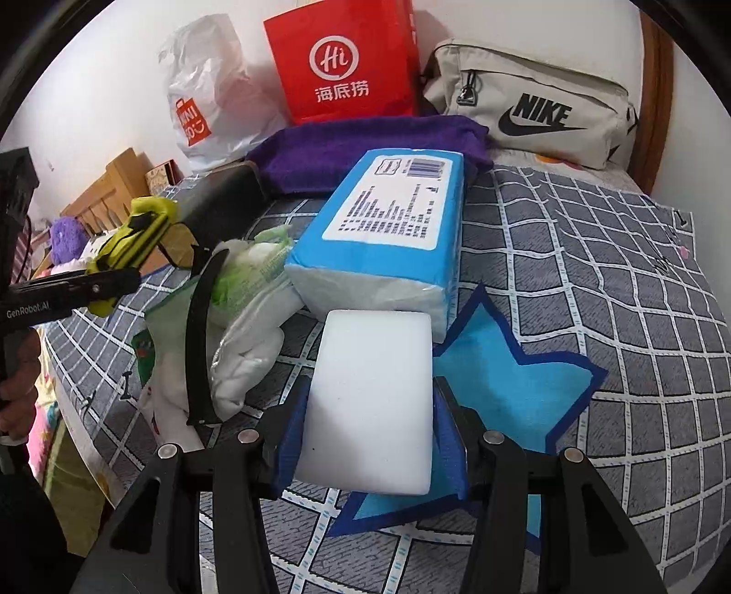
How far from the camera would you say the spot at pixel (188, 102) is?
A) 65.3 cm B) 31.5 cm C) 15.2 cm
B
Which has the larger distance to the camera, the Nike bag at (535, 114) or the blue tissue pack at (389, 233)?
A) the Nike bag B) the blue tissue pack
A
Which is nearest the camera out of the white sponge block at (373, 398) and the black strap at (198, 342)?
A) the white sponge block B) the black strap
A
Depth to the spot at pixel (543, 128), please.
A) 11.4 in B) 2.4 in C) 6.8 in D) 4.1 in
A
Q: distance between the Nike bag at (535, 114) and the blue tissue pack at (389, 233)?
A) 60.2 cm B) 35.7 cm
B
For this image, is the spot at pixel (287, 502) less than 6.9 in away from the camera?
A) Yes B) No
A
